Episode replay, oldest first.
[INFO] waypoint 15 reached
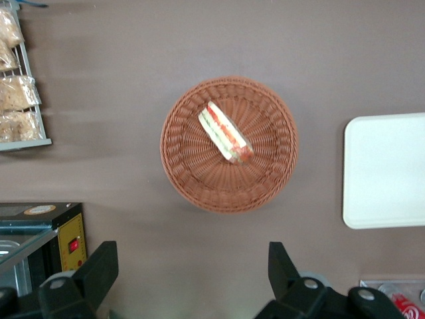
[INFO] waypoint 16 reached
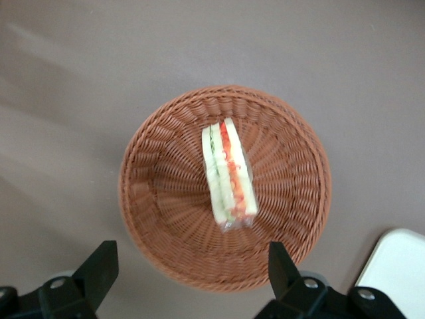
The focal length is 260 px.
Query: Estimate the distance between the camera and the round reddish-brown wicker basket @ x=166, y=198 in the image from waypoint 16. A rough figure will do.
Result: Approximately 16 inches.
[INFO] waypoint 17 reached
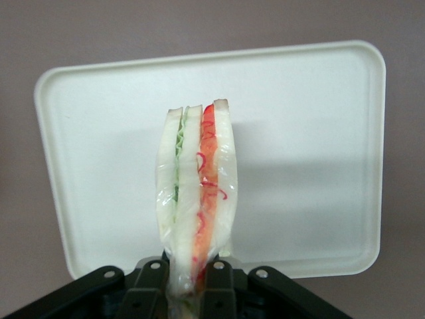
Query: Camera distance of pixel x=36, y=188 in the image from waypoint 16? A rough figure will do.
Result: 16 inches from the camera.
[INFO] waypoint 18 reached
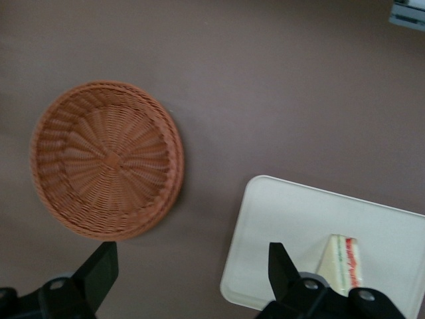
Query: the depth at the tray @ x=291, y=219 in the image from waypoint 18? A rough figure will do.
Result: Depth: 20 inches.
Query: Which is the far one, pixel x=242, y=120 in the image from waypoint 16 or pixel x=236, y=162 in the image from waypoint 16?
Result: Pixel x=242, y=120 in the image from waypoint 16 sits farther back.
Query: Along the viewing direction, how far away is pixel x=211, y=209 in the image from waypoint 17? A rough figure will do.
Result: Roughly 5 inches.
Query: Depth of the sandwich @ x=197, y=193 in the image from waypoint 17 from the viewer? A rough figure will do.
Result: It's about 6 inches away.
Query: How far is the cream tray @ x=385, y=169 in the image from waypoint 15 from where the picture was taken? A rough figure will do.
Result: I'd say 24 inches.
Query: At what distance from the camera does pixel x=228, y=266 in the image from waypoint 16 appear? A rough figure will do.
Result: About 16 inches.
